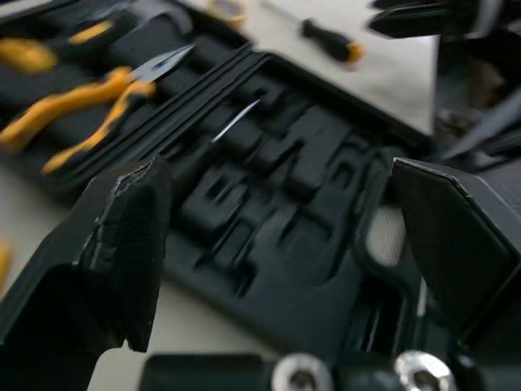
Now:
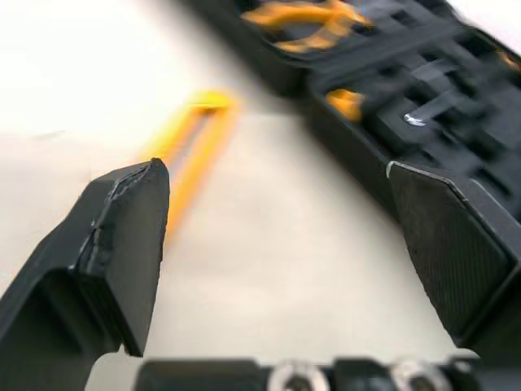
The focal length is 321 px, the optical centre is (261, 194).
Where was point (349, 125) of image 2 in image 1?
hidden
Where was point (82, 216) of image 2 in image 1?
on the gripper
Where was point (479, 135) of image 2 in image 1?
[293, 178]
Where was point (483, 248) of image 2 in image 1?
on the gripper
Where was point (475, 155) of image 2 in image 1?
[291, 201]
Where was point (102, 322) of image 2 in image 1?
on the gripper
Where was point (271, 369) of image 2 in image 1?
on the gripper
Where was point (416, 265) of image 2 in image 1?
on the gripper
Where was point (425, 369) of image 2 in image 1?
on the gripper
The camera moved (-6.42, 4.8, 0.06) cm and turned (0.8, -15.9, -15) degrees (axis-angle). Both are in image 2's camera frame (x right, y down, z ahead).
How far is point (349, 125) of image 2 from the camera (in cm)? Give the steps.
Same point in image 1: hidden, so can't triangulate
Depth ≈ 18.8 cm
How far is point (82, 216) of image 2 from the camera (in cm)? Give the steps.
Same point in image 1: it moves with the camera, so can't triangulate
Depth ≈ 6.2 cm
